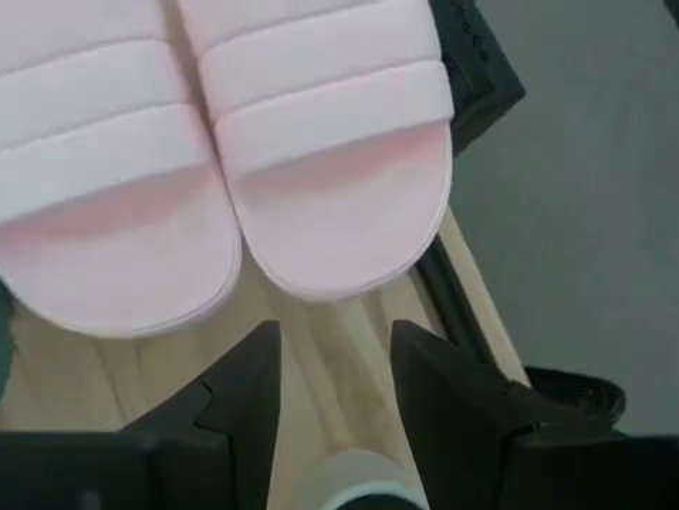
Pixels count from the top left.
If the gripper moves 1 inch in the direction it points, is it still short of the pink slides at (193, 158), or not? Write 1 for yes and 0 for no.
1
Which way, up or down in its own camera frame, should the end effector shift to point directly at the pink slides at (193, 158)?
up
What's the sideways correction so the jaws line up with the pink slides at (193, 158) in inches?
1.8 inches to the left
